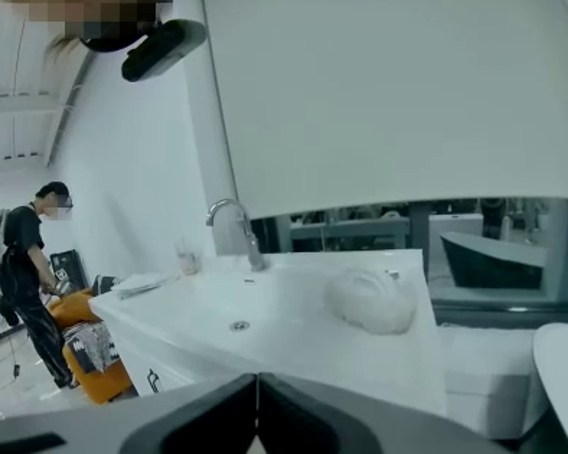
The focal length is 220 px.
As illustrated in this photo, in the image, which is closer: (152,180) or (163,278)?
(163,278)

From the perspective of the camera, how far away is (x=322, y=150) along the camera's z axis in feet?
2.69

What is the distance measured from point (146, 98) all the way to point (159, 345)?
1.24m

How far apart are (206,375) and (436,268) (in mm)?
1548

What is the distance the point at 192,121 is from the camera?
2.827 feet

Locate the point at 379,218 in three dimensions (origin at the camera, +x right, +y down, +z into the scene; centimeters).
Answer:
(62.6, -6.7, 138.7)

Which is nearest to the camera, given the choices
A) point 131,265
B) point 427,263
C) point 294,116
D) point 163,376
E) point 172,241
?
point 163,376

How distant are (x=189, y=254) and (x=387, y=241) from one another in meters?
1.11

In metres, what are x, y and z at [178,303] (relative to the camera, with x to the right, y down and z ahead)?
(-0.363, 0.257, 0.657)

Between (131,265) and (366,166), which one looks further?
(131,265)

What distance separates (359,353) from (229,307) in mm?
427

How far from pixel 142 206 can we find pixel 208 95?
0.73m

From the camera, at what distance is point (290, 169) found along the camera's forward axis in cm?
89.4

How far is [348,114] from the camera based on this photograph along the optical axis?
0.75m

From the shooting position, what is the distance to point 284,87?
83.7cm

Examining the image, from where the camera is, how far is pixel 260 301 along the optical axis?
0.57 meters

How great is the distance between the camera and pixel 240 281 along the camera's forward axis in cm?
70.8

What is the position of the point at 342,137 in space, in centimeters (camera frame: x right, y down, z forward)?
(21.4, -32.8, 77.8)

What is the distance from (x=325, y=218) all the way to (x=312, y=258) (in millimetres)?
836

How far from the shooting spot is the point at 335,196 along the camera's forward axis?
2.722 feet

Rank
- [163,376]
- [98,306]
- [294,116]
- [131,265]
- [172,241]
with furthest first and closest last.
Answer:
[131,265] > [172,241] > [294,116] > [98,306] > [163,376]

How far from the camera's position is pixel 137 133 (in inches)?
41.54

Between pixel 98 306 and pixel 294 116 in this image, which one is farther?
pixel 294 116
